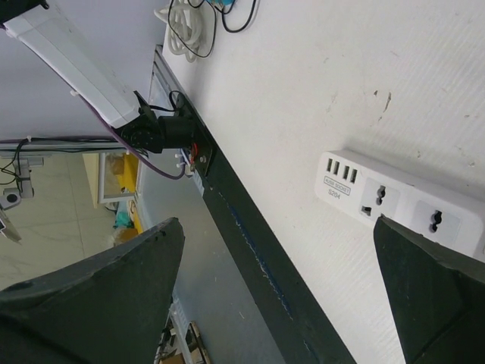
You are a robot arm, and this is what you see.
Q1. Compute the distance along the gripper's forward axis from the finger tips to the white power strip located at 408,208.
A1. Around 6.2 cm

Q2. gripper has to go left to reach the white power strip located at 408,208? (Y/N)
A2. N

